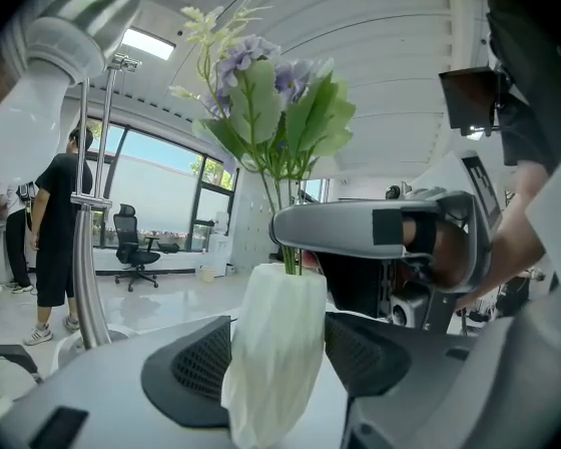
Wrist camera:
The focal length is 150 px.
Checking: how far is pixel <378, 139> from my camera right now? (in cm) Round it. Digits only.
221

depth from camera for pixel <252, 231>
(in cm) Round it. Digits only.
335

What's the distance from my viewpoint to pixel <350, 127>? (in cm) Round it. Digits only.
212

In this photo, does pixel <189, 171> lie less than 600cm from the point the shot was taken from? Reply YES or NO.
YES

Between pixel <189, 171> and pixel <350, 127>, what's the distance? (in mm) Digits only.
3106

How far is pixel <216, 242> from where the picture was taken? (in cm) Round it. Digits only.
270

